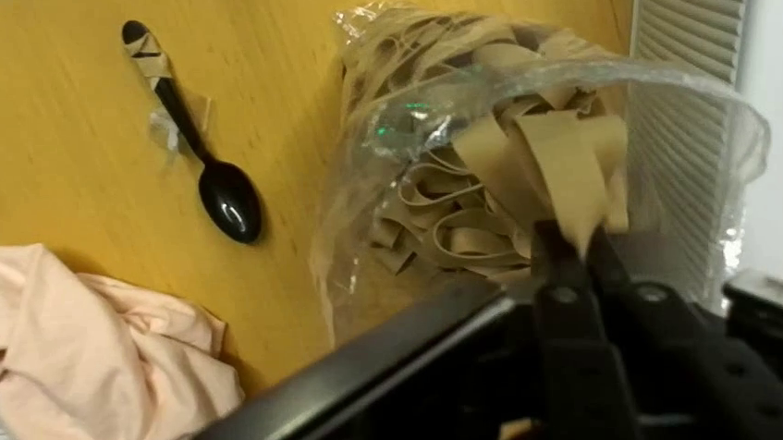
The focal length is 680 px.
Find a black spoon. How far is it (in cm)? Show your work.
Position in the image: (228, 194)
Edges: (142, 24), (251, 242)
Apparent size = √((251 - 142)² + (242 - 24)²) = 244 px
Physical size ≈ 15.2 cm
Distance = focal length · physical size / apparent size = 680 · 15.2 / 244 = 42.4 cm
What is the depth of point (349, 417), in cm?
9.5
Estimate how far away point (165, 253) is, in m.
0.479
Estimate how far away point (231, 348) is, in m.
0.505
